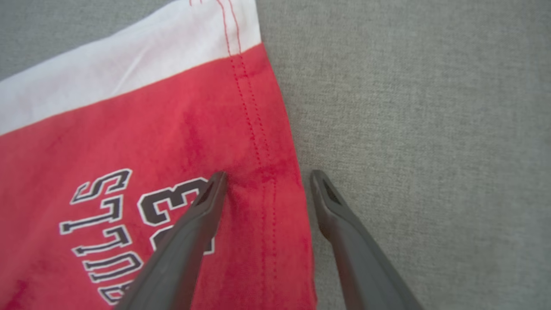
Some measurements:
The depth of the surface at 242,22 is 11 cm.
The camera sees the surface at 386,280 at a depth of 6 cm.
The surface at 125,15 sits 12 cm from the camera.
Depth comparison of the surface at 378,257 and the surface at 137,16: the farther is the surface at 137,16.
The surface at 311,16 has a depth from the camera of 11 cm.
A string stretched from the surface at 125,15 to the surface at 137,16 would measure 1 cm.
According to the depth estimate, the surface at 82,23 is 13 cm from the camera.
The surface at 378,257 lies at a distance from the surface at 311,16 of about 12 cm.
